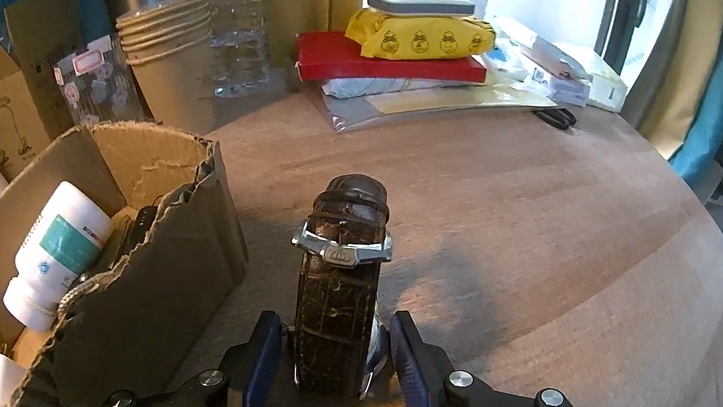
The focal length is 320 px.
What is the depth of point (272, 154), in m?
0.215
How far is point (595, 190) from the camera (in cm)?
18.8
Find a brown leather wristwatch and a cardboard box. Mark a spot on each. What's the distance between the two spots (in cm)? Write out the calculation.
Brown leather wristwatch: pixel (340, 336), depth ~ 8.0 cm
Cardboard box: pixel (127, 336), depth ~ 8.0 cm
Offset in the image plane ~ 6.7 cm
Depth offset = 8.0 - 8.0 = 0.0 cm
Total distance = sqrt(offset in the image plane**2 + depth offset**2) = sqrt(6.7**2 + 0.0**2) = 6.7 cm
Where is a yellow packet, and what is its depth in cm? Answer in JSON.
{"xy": [391, 37], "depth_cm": 22.5}
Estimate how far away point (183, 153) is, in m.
0.117
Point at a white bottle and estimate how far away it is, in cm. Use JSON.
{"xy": [70, 231], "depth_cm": 11.5}
